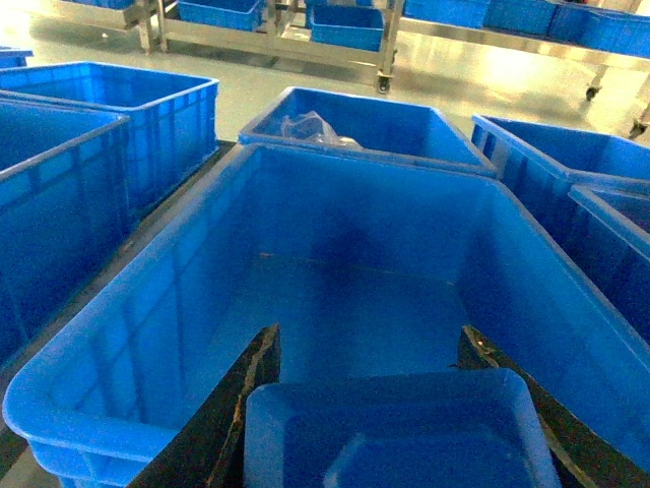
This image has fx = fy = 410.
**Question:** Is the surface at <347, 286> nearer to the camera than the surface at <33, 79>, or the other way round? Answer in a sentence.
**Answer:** I'd say the surface at <347, 286>.

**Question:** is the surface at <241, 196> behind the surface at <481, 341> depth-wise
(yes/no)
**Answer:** yes

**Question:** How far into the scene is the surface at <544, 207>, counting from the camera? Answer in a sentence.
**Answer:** The depth is 59.1 cm.

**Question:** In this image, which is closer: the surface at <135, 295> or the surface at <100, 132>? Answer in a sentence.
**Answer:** The surface at <135, 295> is in front.

